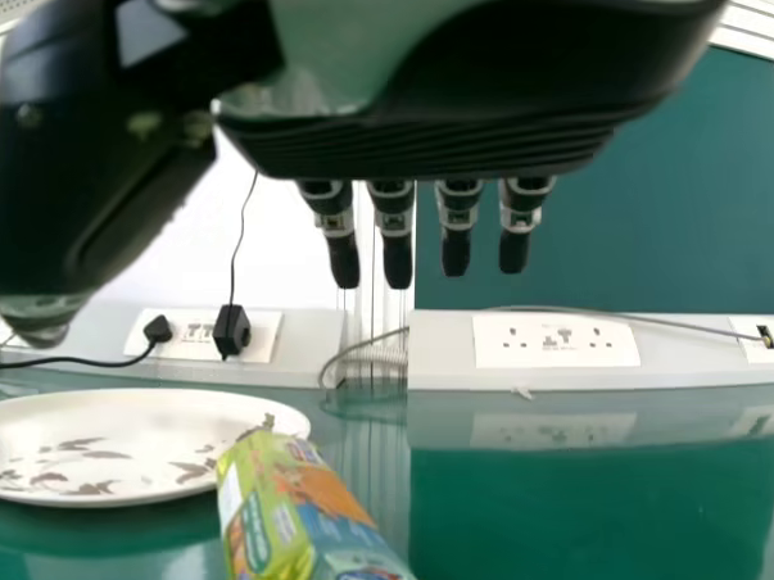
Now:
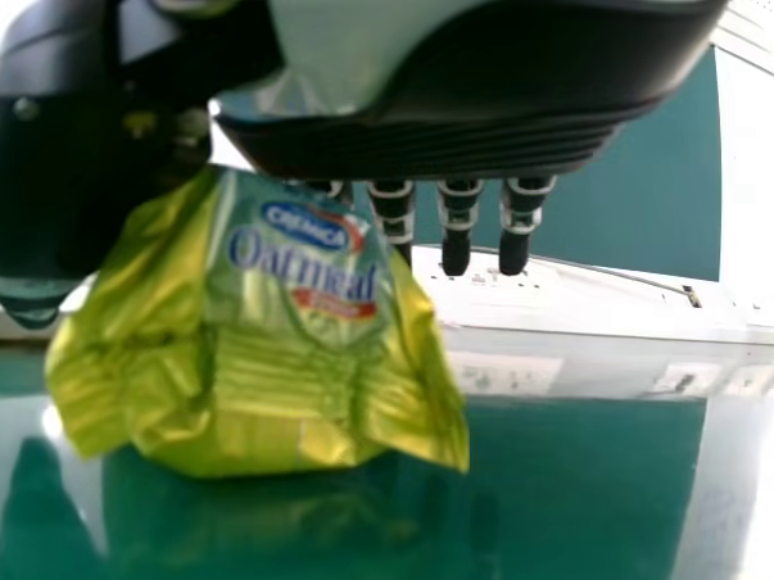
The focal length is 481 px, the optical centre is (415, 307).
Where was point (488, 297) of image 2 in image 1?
[560, 360]
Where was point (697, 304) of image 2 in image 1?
[772, 345]
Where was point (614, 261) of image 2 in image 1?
[688, 305]
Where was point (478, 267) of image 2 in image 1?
[548, 329]
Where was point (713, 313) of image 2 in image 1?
out of view
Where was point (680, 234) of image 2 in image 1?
[755, 270]
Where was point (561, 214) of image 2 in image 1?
[632, 264]
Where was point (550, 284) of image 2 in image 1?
[622, 340]
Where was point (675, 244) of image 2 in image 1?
[751, 281]
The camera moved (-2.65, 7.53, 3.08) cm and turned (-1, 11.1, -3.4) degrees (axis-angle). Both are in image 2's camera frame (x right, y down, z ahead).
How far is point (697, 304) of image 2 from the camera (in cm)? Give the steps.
Same point in image 1: (772, 345)
Lens distortion: too large to triangulate
Depth by eye: about 66.0 cm
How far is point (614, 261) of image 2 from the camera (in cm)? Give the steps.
Same point in image 1: (688, 305)
Lens distortion: too large to triangulate
Depth by eye: about 69.0 cm
